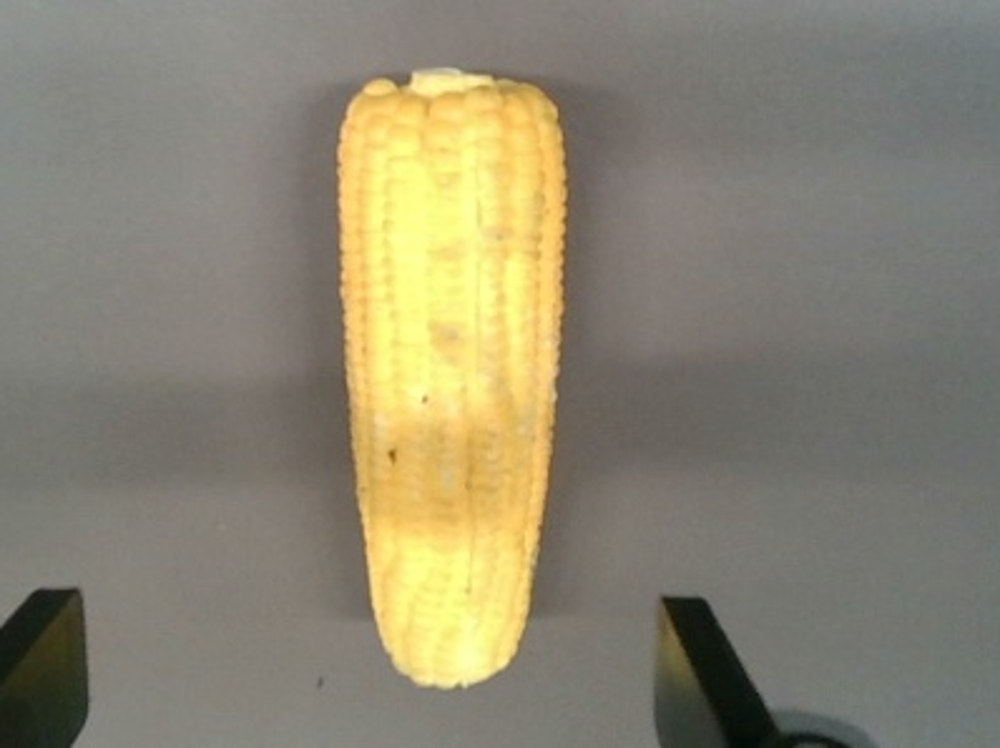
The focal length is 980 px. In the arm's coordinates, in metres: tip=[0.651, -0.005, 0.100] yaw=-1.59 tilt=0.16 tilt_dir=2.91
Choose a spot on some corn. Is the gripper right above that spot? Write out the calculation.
Corn: pixel (453, 372)
Where the gripper would land: (401, 460)
Offset right in the picture ~ 0.012 m
Offset up in the picture ~ 0.022 m
Picture right, in the arm's axes = (cos(yaw), sin(yaw)) = (cos(-1.59), sin(-1.59)) = (-0.019, -1.000)
Picture up, in the arm's axes = (-sin(yaw), cos(yaw)) = (1.000, -0.019)
Move = offset right * picture right + offset up * picture up = 0.012 * (-0.019, -1.000) + 0.022 * (1.000, -0.019) = (0.022, -0.012) m
Goal = tip + move = (0.651, -0.005) + (0.022, -0.012) = (0.673, -0.017) m
Distance to move = sqrt(0.022**2 + (-0.012)**2) = 0.025 m
Lined up (within 0.02 m)? 0.025 >= 0.02, so no
